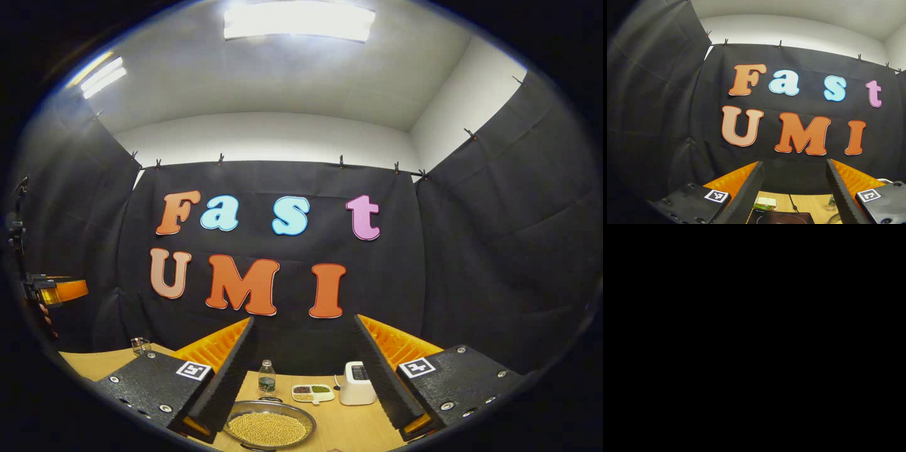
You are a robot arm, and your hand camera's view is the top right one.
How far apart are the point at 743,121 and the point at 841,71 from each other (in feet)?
3.451

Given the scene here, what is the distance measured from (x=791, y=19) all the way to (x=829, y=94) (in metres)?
2.466

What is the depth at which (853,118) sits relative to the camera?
84.7 cm

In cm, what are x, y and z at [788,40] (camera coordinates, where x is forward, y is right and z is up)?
(207.6, 51.2, 152.0)

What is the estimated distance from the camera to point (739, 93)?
44.57 inches

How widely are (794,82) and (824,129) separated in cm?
51.2

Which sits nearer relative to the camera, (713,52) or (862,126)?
(862,126)

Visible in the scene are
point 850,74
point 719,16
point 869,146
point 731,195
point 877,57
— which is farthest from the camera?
point 719,16

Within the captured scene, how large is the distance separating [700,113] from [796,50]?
1.197m

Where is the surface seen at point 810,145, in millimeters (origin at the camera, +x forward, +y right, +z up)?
(881, 381, -283)

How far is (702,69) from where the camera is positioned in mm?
1271

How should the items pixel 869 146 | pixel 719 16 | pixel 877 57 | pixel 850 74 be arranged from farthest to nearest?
pixel 719 16 → pixel 877 57 → pixel 850 74 → pixel 869 146

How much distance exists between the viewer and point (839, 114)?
886 millimetres

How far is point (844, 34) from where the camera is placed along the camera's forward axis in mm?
1927

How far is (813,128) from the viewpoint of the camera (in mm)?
902

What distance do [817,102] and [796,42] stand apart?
174.7cm

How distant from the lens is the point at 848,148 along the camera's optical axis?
0.798 m

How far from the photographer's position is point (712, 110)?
1117 millimetres

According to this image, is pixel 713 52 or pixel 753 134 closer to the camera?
pixel 753 134

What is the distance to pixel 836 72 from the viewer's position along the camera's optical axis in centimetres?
103.6

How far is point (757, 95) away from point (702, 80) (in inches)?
23.70

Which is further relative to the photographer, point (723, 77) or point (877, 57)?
point (877, 57)

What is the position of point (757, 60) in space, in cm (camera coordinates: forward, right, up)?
(127.0, -1.5, 59.0)
